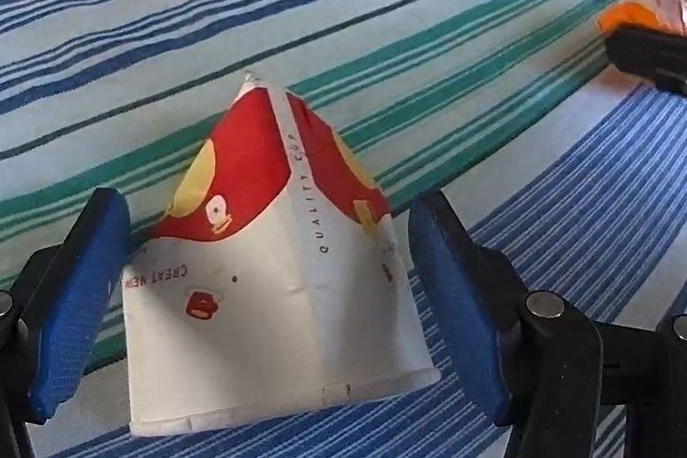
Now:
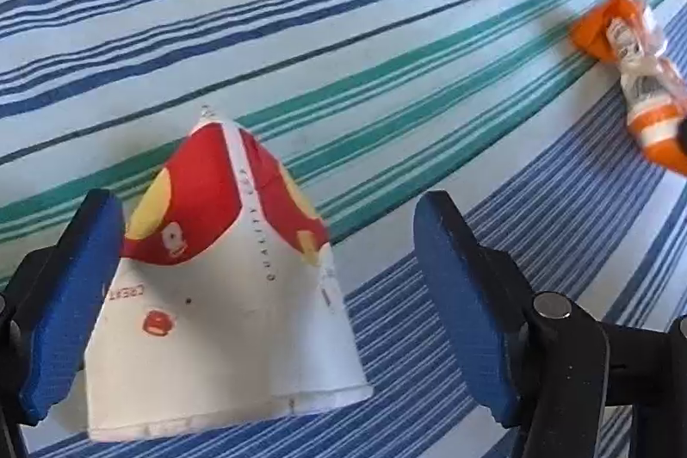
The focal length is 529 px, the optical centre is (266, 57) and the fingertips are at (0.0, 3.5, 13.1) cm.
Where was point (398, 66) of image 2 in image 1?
[451, 28]
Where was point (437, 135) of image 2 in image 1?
[496, 99]
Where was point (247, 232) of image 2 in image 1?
[297, 201]
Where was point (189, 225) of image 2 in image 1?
[234, 197]
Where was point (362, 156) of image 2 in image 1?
[419, 122]
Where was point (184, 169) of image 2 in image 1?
[229, 138]
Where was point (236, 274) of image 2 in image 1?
[286, 248]
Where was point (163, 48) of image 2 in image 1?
[204, 19]
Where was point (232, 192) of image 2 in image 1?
[280, 159]
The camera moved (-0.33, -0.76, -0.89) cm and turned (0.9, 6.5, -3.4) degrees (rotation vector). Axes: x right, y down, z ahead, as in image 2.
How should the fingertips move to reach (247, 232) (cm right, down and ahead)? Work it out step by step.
Same point in image 1: (297, 201)
Lens distortion: small
Corrected for the turn = (297, 201) rotated by (-0.9, -6.5, 3.4) degrees = (228, 210)
Parallax in y = 210 - 232 = -22 px
Pixels from centre = 210 - 57 = 153 px
Depth = (focal length * move down - pixels from centre * move ahead) / parallax = (529 * (-0.76) - 153 * (-0.89)) / (-22) = (-402.04 - (-136.17)) / (-22) = -265.87 / (-22) = 12.1 cm
Right of the camera ~ -0.4 cm
Down from the camera ~ 4.2 cm
Offset = (right, down, depth) - fingertips = (-0.4, 4.2, 12.1) - (0.0, 3.5, 13.1) = (-0.4, 0.7, -1.0) cm
Is that point where the fingertips would close? yes
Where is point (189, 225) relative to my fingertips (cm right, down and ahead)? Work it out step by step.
Same point in image 1: (234, 197)
Lens distortion: too large to triangulate
Depth by eye ~ 11.4 cm
Right of the camera ~ -1.7 cm
Down from the camera ~ 3.8 cm
Offset = (right, down, depth) - fingertips = (-1.7, 3.8, 11.4) - (0.0, 3.5, 13.1) = (-1.7, 0.3, -1.7) cm
Is that point where the fingertips would close? yes
